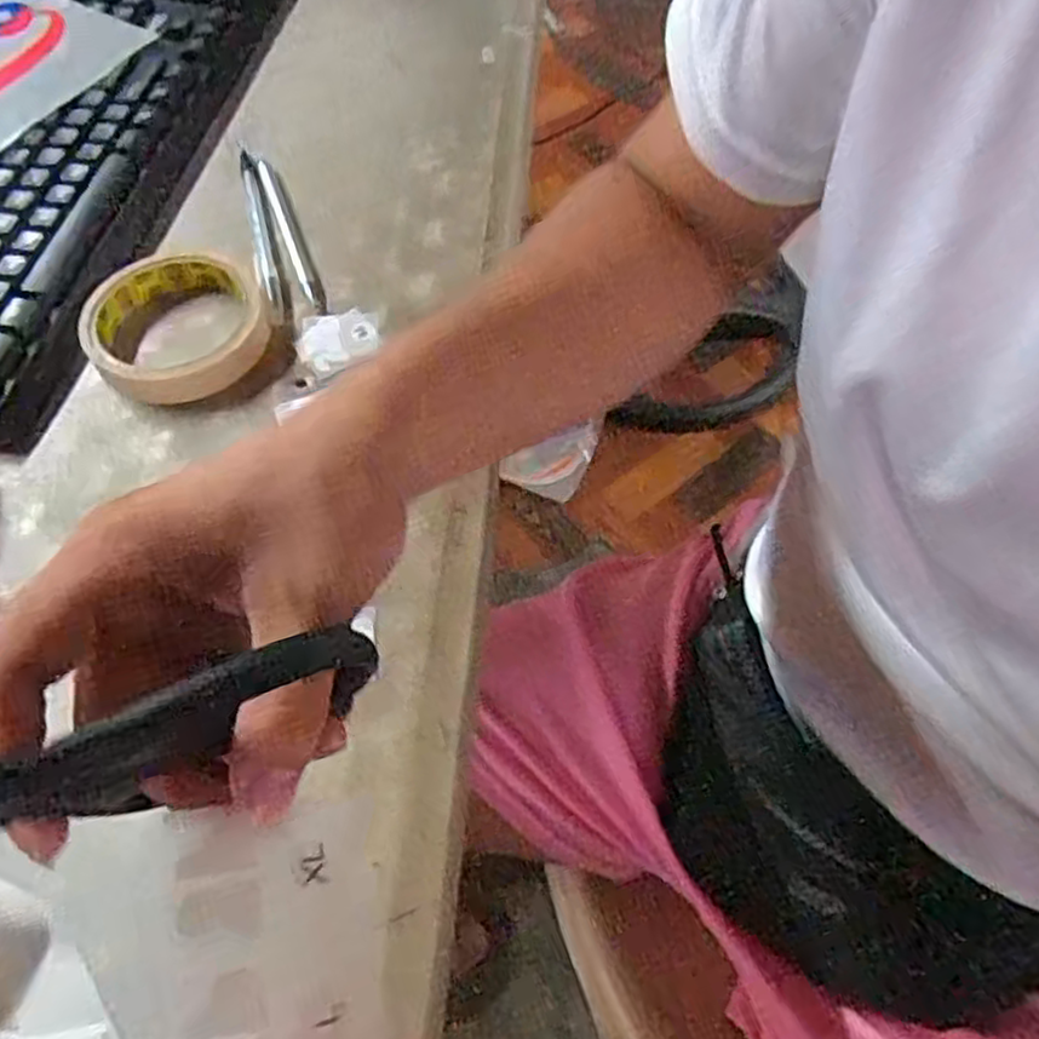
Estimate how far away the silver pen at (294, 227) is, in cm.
49.4
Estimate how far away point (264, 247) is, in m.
0.48
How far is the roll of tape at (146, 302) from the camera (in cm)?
44.6
